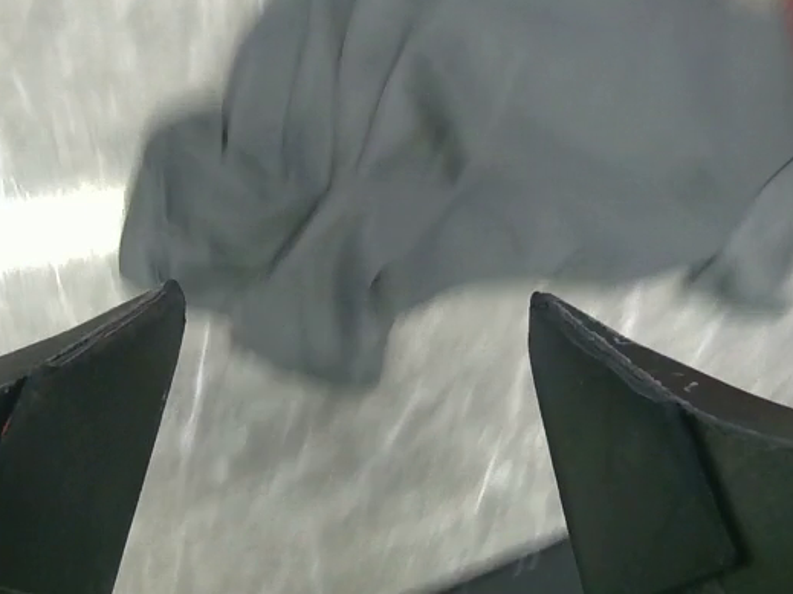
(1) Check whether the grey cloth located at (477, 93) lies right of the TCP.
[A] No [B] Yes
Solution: B
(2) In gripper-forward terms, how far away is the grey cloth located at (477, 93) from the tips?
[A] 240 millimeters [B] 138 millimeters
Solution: A
